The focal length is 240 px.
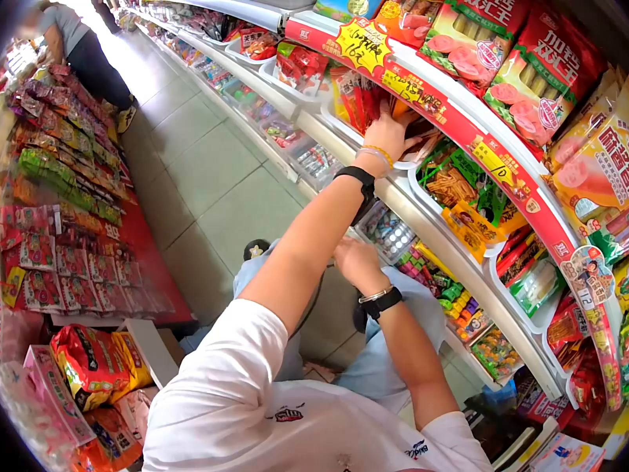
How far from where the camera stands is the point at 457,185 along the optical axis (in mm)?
388

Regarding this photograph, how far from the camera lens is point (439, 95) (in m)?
0.23

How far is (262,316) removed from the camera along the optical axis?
218 mm

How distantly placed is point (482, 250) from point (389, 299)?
18.3 cm

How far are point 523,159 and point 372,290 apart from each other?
0.948 feet

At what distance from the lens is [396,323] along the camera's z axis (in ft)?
1.12

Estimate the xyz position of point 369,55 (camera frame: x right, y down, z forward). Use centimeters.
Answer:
(7.1, -24.5, 25.4)

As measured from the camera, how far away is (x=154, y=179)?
1021mm

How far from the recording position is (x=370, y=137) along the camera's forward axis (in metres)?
0.40

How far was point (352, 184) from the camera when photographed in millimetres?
335

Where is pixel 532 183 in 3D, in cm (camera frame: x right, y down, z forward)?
(25.5, -6.0, 19.1)

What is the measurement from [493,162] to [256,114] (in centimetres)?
81.2

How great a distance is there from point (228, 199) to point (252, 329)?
94.9cm

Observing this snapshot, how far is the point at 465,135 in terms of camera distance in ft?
0.76

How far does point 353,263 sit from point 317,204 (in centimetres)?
12.9

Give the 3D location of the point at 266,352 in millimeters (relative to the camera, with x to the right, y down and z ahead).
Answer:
(-45, 108, 203)

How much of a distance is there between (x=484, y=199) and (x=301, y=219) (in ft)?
1.15

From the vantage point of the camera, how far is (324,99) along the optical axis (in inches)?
19.04
